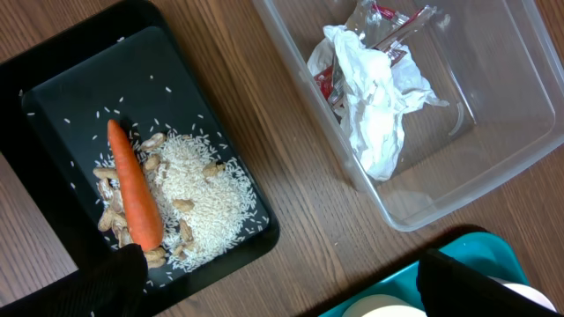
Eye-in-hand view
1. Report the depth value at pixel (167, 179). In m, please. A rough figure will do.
0.30
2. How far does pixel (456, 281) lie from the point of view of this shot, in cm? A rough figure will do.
8
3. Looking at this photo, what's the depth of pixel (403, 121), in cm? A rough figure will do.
32
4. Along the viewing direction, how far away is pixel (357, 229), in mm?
325
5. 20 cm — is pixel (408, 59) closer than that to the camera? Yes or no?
No.
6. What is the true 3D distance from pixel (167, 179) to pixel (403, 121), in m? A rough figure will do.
0.26
